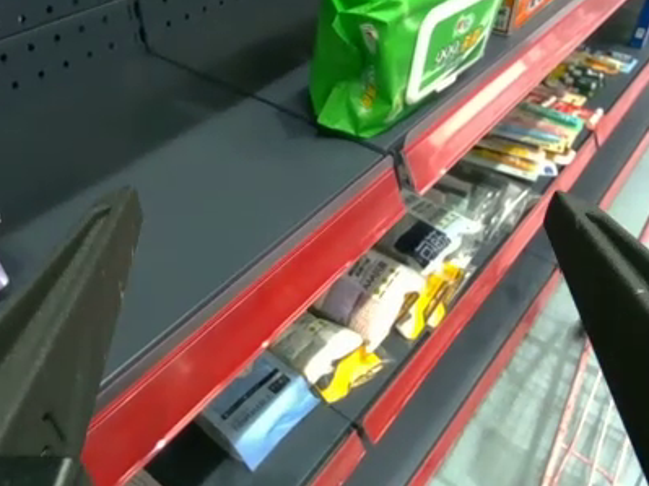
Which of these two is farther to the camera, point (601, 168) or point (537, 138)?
point (601, 168)

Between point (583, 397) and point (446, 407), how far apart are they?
1.214 ft

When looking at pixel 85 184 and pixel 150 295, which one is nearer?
pixel 150 295

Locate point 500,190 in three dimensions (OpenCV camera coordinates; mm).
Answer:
(306, -91, 951)

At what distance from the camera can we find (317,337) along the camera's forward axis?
2.450ft

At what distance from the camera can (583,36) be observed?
24.93 inches

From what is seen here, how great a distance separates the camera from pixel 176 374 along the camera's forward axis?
0.932ft

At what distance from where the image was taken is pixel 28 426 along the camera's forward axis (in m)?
0.078

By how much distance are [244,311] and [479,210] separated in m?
0.690

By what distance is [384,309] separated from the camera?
0.762 metres

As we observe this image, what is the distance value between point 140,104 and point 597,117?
1077 mm

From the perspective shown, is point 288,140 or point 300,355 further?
point 300,355

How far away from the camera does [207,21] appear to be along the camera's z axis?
60.0cm

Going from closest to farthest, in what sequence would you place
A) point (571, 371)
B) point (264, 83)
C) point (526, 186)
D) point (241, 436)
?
point (264, 83) < point (241, 436) < point (526, 186) < point (571, 371)

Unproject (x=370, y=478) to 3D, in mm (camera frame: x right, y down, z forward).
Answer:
(85, 449, 1036)

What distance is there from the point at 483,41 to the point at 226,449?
0.540 m

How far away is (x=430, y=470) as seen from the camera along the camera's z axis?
108.3 cm

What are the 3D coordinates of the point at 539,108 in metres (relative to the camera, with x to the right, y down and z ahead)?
(0.475, -0.300, 1.204)

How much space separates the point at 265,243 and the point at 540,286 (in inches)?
47.39

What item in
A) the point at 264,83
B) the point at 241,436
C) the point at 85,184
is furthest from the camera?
the point at 241,436

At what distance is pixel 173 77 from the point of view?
1.638ft

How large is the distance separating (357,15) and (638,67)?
4.361ft

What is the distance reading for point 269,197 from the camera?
363 millimetres
